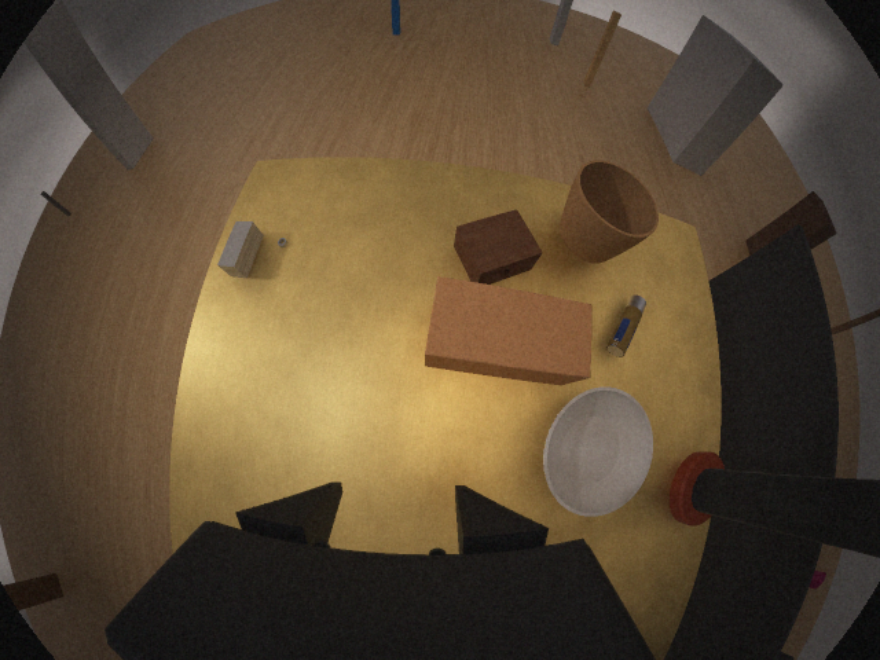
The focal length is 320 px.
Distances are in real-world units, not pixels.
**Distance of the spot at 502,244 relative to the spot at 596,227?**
9.1cm.

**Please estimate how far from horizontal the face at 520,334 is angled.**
0°.

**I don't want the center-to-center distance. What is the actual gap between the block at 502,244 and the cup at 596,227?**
4.7cm.

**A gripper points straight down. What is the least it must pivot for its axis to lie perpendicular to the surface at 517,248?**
0°.

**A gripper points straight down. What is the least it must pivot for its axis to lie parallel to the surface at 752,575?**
0°.

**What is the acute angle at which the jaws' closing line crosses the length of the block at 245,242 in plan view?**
81°.

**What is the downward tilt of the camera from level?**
75°.

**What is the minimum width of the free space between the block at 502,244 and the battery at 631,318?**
10.9cm.

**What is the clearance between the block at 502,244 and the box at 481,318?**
1.9cm.

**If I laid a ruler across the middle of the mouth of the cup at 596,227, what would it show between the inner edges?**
9.0cm.

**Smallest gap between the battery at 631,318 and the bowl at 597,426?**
4.2cm.

